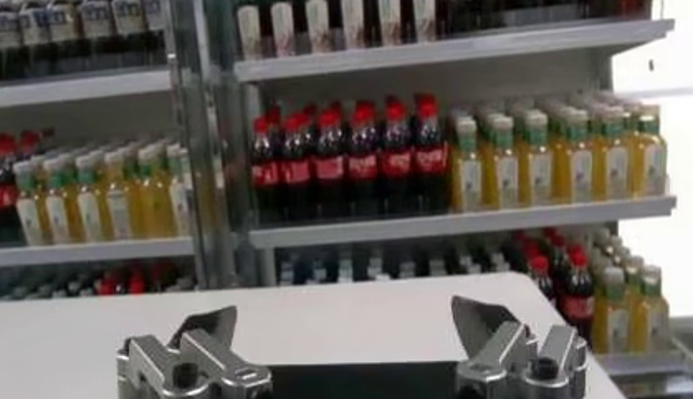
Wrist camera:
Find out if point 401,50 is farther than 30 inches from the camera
Yes.
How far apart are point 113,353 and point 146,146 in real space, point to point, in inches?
33.2 inches.
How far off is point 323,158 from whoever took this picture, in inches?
45.3 inches.
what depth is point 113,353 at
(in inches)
20.7 inches.
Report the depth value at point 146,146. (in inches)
50.6 inches.
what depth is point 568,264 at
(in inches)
45.5 inches.
